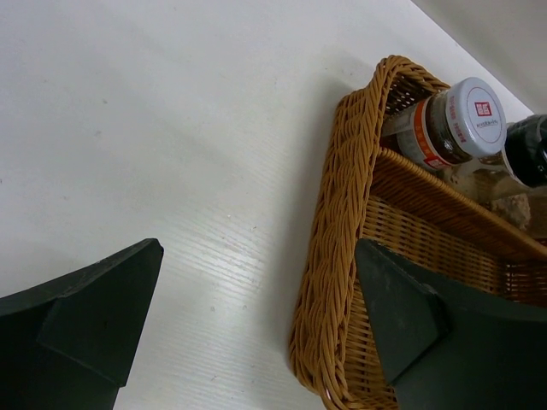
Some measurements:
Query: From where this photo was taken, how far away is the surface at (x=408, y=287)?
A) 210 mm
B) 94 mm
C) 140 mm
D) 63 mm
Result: B)
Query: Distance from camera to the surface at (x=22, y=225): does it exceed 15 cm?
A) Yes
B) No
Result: A)
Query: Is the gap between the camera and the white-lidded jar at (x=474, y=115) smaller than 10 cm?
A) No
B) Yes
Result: A)
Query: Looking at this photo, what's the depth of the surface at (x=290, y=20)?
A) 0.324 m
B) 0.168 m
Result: A)
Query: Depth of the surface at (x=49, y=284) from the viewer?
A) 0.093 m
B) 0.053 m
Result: A)
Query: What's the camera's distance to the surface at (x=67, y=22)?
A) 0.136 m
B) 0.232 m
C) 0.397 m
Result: B)
